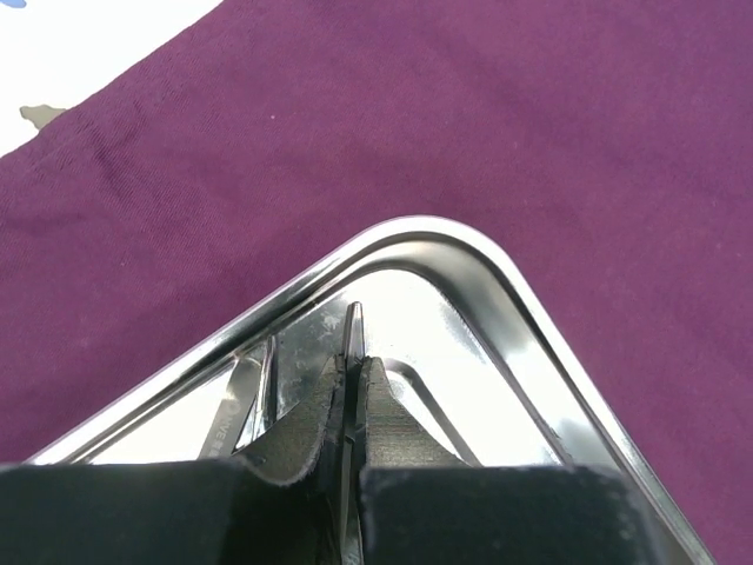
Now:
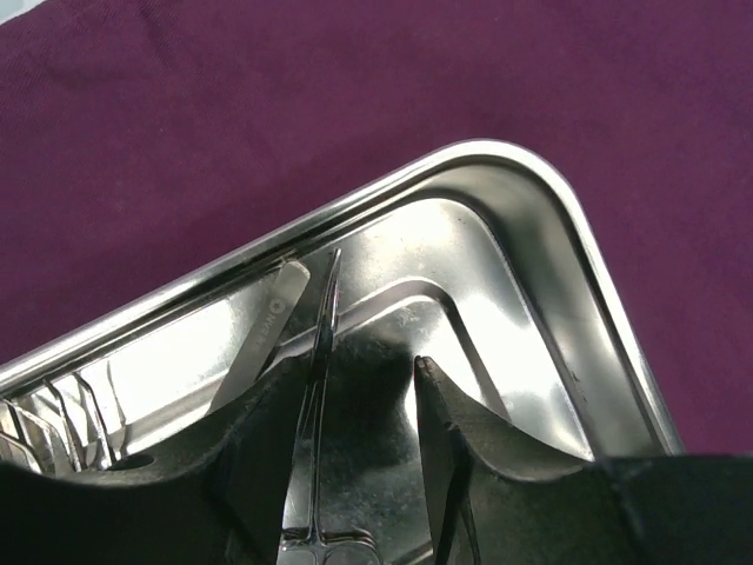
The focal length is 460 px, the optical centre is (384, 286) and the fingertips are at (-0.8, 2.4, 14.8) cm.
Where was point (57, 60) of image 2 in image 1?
[17, 209]
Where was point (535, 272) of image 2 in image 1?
[494, 331]
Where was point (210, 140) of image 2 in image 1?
[171, 268]
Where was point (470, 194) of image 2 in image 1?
[415, 262]
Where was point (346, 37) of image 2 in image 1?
[301, 152]
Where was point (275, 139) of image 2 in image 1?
[236, 257]
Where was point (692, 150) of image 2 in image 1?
[661, 222]
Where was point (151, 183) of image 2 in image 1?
[114, 316]
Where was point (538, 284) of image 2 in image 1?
[500, 343]
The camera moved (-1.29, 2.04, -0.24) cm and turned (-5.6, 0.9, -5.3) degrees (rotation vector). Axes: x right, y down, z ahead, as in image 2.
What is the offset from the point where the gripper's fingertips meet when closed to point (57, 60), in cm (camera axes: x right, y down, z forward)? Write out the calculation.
Match in image 1: (17, 209)
Lens distortion: small
With the camera's turn undone = (17, 209) rotated by (5.6, -0.9, 5.3) degrees = (7, 125)
Disparity in y = 125 - 60 = 65 px
Pixels from centre = 125 - 286 = -161 px
Depth = (focal length · move down - pixels from centre · move ahead) / disparity = (460 · 2.04 - (-161) · (-0.24)) / 65 = (938.4 - 38.64) / 65 = 899.76 / 65 = 13.8 cm
Right of the camera ≈ -10.0 cm
Down from the camera ≈ -6.9 cm
From the fingertips = (right, down, depth) - fingertips = (-10.0, -6.9, 13.8) - (-0.8, 2.4, 14.8) = (-9.2, -9.3, -1.0) cm
Is that point where the fingertips would close? no
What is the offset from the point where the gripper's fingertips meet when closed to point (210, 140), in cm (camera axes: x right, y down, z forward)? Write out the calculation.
Match in image 1: (171, 268)
Lens distortion: small
With the camera's turn undone = (171, 268) rotated by (5.6, -0.9, 5.3) degrees = (165, 202)
Disparity in y = 202 - 140 = 62 px
Pixels from centre = 202 - 286 = -84 px
Depth = (focal length · move down - pixels from centre · move ahead) / disparity = (460 · 2.04 - (-84) · (-0.24)) / 62 = (938.4 - 20.16) / 62 = 918.24 / 62 = 14.8 cm
Right of the camera = (x - centre x) · depth / focal length = (210 - 384) · 14.8 / 460 = -5.6 cm
Down from the camera = (y - centre y) · depth / focal length = (140 - 286) · 14.8 / 460 = -4.7 cm
From the fingertips = (right, down, depth) - fingertips = (-5.6, -4.7, 14.8) - (-0.8, 2.4, 14.8) = (-4.8, -7.1, 0.0) cm
Is that point where the fingertips would close? no
